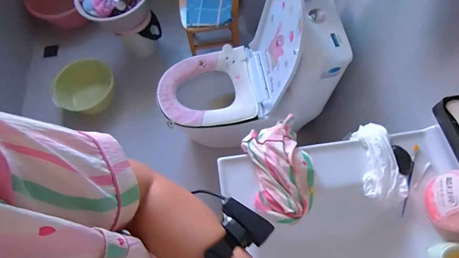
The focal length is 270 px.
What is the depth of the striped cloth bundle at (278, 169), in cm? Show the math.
Opposite edges: (271, 127), (291, 223)
True size ≈ 20.6 cm
Size in pixels = √((291 − 271)² + (223 − 127)²) = 98 px
Distance = focal length × true size / size in pixels = 270 × 20.6 / 98 = 56.8 cm
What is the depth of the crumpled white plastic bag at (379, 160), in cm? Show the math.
Opposite edges: (367, 123), (391, 207)
True size ≈ 18.8 cm
Size in pixels = √((391 − 367)² + (207 − 123)²) = 87 px
Distance = focal length × true size / size in pixels = 270 × 18.8 / 87 = 58.3 cm
